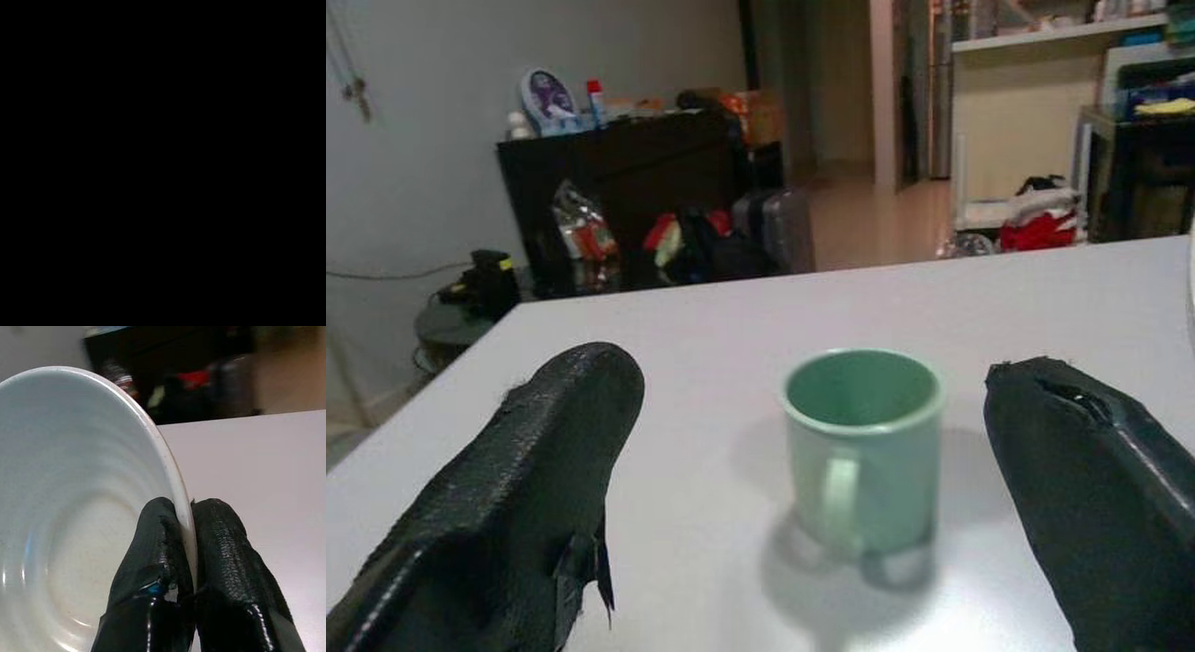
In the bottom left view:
the bowl at x=37, y=529 range from camera	16cm
the point at x=186, y=634-the point at x=49, y=593 closer to camera	The point at x=186, y=634
the point at x=182, y=503 compared to the point at x=32, y=498, nearer	The point at x=182, y=503
the point at x=108, y=384 distance to camera	10cm
the point at x=110, y=495 depth estimate	14cm
